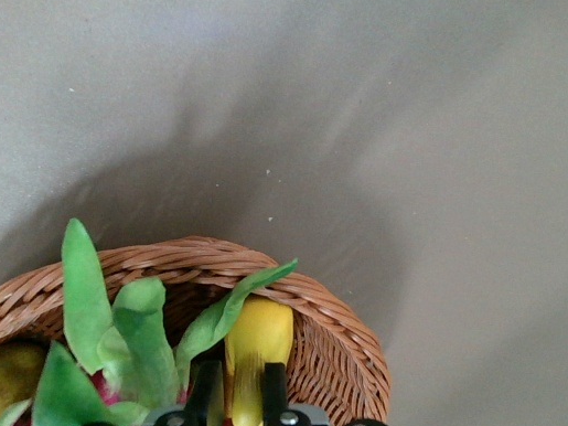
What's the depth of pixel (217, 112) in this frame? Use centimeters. 22.1 centimeters
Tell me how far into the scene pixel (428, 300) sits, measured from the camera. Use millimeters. 301 millimeters
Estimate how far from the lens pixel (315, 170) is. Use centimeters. 24.4 centimeters
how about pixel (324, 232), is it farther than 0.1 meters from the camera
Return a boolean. true
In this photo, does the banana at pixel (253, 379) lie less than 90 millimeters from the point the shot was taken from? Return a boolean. false
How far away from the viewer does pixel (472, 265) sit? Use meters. 0.293 meters
